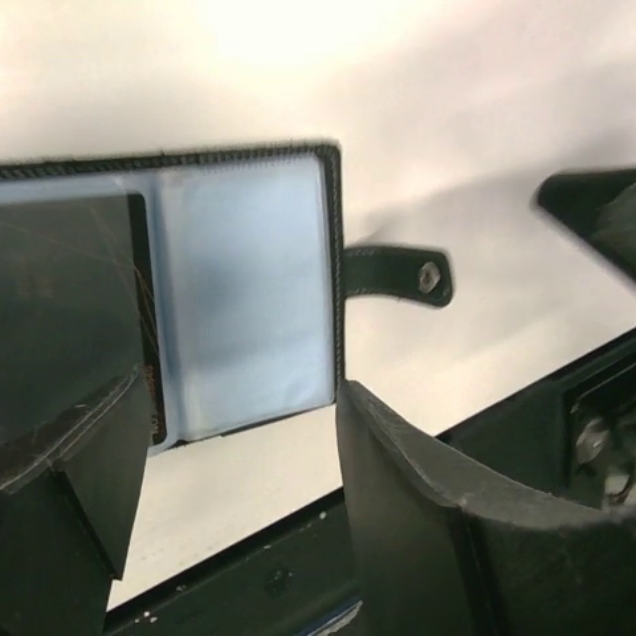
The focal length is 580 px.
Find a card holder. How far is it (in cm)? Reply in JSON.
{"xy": [53, 272], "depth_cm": 16.4}
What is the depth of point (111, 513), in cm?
11.7
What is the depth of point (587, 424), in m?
0.349
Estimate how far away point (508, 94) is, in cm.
25.4
